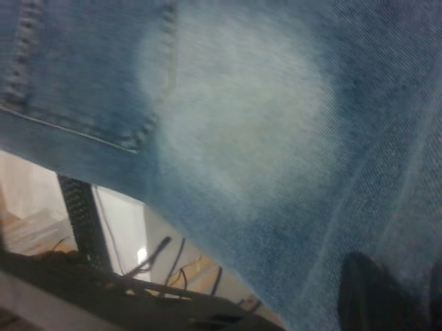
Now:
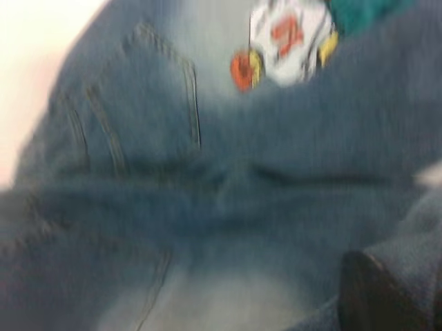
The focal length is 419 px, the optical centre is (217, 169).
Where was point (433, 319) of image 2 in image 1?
on the gripper
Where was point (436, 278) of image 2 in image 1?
on the gripper
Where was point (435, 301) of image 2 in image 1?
on the gripper
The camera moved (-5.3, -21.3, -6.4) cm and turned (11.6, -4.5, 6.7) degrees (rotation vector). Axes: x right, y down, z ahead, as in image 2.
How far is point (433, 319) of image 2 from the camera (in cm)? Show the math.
Match in image 1: it moves with the camera, so can't triangulate
Depth by eye ≈ 10.6 cm
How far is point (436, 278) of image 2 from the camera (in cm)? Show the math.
Match in image 1: it moves with the camera, so can't triangulate
Depth by eye ≈ 10.7 cm
